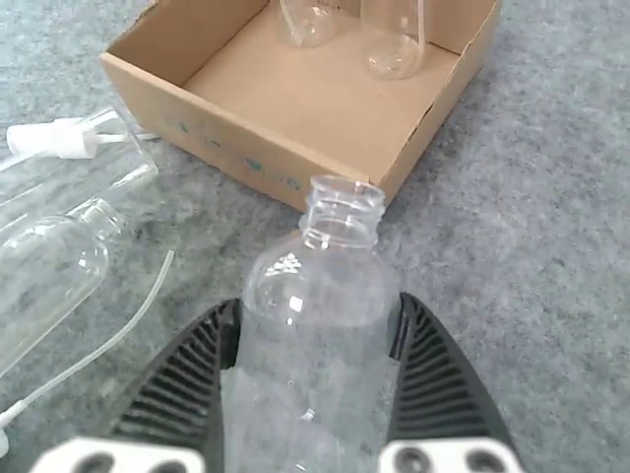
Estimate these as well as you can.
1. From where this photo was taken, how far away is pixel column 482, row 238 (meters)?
0.232 meters.
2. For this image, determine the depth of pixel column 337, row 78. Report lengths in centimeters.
29.5 centimeters.
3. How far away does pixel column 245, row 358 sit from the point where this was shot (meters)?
0.123 meters.
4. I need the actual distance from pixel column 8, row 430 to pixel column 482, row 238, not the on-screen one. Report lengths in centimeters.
24.1 centimeters.
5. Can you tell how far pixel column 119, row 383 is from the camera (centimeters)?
20.3 centimeters.
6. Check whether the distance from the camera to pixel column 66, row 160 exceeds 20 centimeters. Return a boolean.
True
